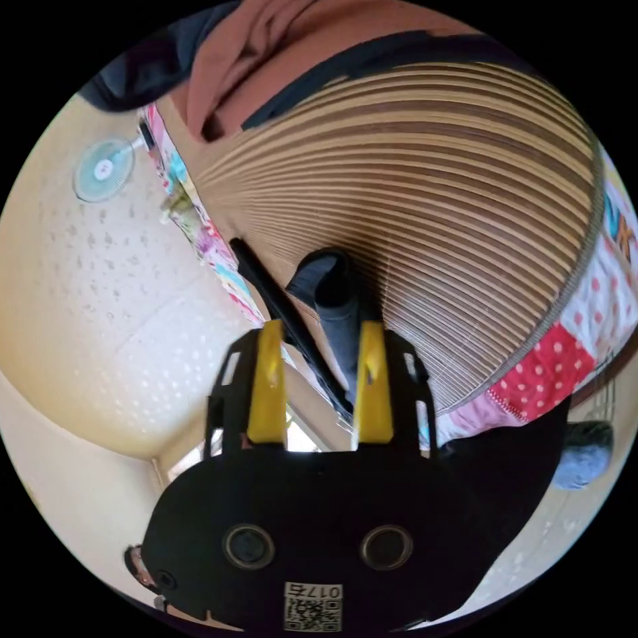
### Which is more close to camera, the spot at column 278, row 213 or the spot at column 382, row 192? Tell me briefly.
The spot at column 382, row 192 is closest.

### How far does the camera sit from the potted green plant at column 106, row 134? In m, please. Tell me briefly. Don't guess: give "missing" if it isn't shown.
missing

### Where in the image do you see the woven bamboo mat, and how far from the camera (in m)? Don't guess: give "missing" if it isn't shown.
column 426, row 199, 0.073 metres

